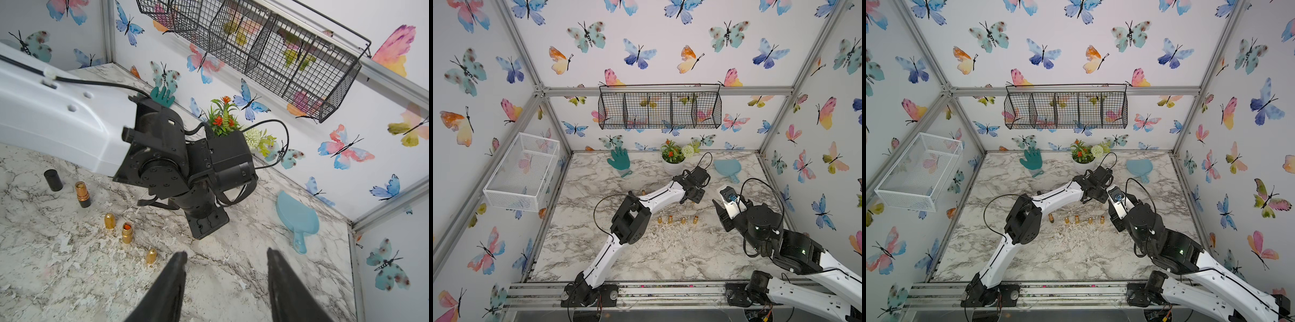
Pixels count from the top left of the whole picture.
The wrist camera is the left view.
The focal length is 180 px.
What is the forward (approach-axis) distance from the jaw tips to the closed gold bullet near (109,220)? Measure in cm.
Along where the gripper points, the separation between its tips and the closed gold bullet near (109,220) is 20.4 cm.
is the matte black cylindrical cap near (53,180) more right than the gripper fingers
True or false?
false
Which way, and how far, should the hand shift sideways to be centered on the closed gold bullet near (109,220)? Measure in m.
Measured sideways from the fingers, the position of the closed gold bullet near (109,220) is 0.223 m to the left.
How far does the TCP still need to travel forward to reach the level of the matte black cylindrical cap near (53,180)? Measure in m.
The gripper's remaining advance to be level with the matte black cylindrical cap near (53,180) is 0.238 m.
